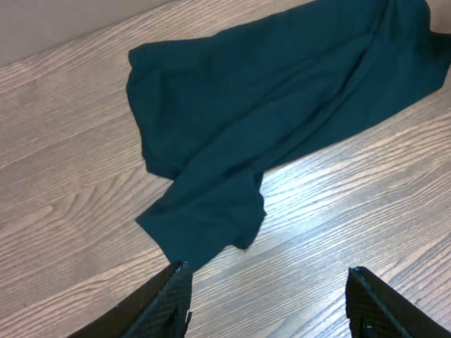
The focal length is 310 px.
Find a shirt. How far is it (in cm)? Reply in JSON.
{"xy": [280, 112], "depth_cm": 47.1}
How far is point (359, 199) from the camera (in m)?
0.448
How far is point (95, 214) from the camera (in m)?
0.441
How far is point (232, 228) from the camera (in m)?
0.433
